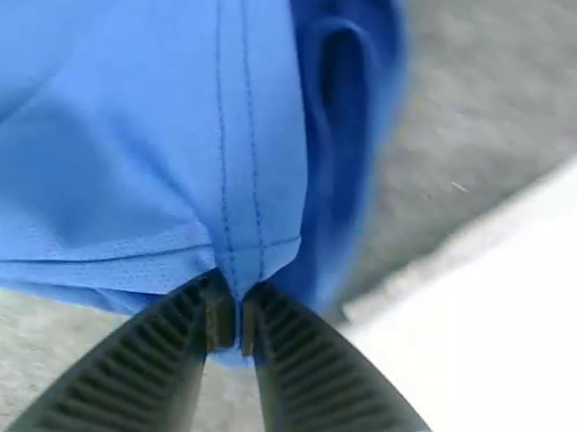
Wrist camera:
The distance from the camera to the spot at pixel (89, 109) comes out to 170 mm.
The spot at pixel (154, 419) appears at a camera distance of 86 mm.
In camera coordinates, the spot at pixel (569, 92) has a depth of 182 mm.
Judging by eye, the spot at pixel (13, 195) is 178 mm from the camera.
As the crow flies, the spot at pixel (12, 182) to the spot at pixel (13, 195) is 4 mm.
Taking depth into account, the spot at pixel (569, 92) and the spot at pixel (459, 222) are 59 mm apart.
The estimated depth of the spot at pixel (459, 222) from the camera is 203 mm.
